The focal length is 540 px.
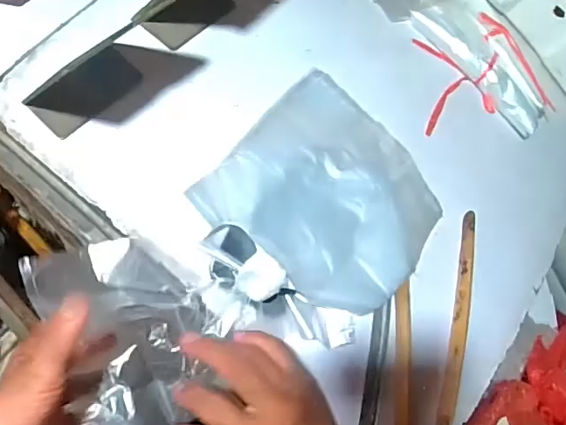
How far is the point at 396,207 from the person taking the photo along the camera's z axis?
1.814 feet

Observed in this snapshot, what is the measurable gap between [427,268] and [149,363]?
310 mm

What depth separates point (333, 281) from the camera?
50.1cm

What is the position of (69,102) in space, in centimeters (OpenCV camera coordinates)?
(-19.5, -11.1, 48.0)

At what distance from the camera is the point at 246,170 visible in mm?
509

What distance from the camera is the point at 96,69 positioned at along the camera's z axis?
0.501 metres

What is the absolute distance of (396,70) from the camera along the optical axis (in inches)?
25.11

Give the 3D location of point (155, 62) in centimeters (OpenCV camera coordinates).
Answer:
(-11.9, -15.5, 52.8)

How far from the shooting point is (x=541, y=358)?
0.675 meters

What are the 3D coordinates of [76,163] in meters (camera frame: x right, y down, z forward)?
(-0.185, -0.049, 0.466)

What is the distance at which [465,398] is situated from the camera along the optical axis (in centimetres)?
55.3

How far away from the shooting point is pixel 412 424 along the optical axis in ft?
1.643

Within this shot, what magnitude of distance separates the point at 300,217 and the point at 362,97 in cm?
18.3

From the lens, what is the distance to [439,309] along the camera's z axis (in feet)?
1.831
